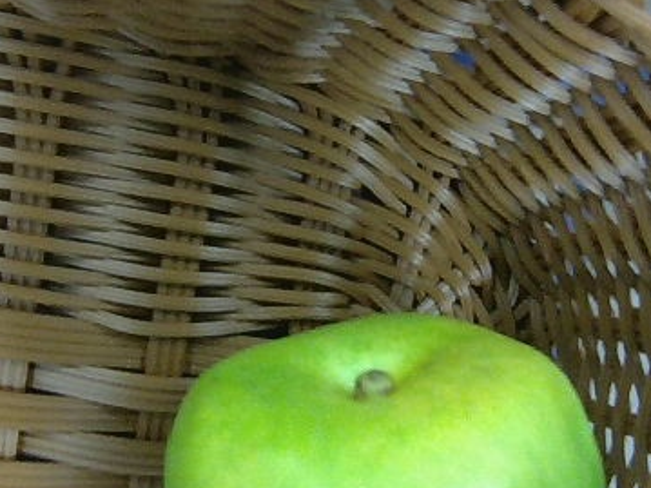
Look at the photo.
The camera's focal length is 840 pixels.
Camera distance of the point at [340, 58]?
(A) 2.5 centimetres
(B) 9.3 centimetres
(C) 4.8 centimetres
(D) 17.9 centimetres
D
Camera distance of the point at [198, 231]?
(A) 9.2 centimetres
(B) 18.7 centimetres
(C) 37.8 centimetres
B
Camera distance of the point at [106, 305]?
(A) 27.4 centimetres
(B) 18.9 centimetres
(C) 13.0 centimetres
B
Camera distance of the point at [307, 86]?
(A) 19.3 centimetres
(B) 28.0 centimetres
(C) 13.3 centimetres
A
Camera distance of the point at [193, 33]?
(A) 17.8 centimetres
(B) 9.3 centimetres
A
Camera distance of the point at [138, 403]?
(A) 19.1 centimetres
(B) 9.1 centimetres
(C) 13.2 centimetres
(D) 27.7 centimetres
A
